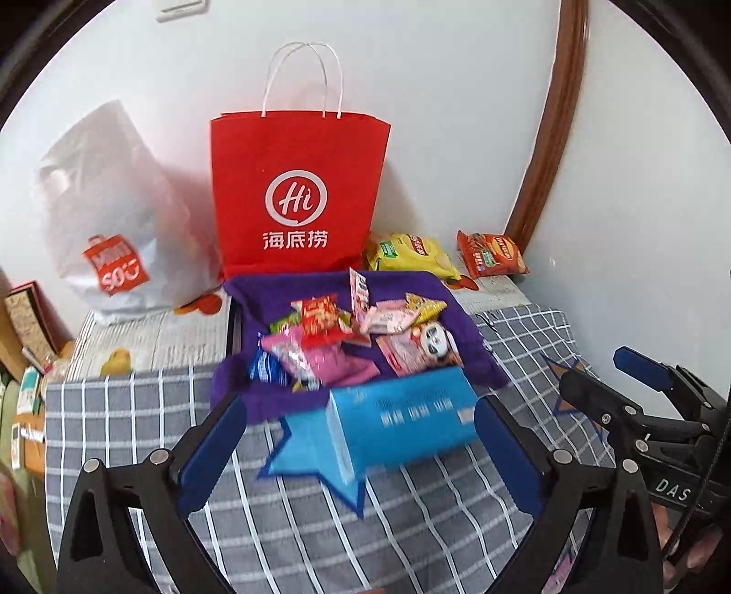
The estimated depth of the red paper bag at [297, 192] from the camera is 35 cm.
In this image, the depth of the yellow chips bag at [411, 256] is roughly 51 cm.
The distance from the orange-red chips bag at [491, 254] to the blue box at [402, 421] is 49 cm.
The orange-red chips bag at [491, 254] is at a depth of 59 cm.
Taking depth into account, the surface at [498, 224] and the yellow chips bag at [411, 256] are 35 cm apart.
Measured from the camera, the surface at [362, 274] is 45 cm away.
